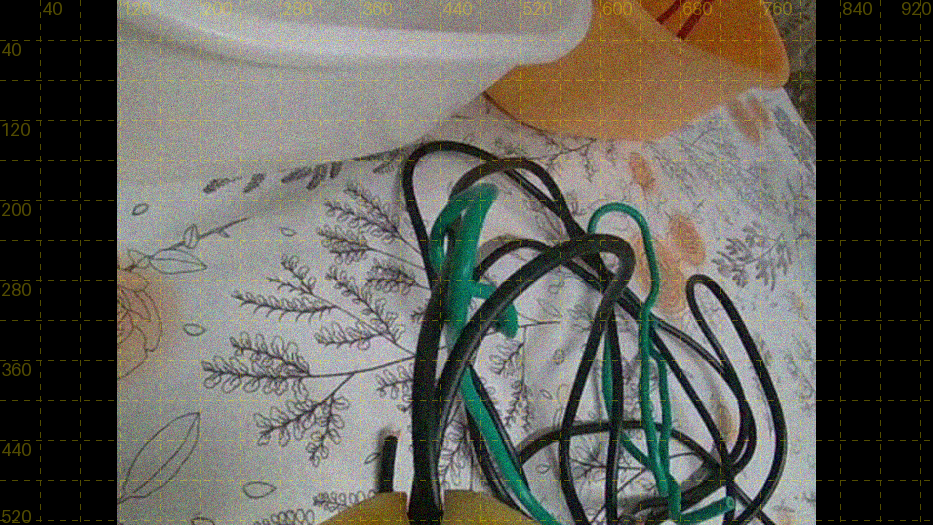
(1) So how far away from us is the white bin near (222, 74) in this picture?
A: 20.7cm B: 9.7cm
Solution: B
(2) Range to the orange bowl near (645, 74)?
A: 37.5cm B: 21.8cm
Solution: B
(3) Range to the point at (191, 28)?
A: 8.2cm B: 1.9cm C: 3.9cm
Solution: A
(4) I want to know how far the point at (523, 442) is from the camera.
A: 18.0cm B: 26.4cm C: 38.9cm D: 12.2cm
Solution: A
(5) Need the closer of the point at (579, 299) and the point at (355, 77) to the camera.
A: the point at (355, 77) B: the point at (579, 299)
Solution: A
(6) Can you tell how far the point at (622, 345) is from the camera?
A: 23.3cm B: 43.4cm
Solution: A
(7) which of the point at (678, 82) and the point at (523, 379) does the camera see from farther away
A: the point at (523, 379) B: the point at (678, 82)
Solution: B
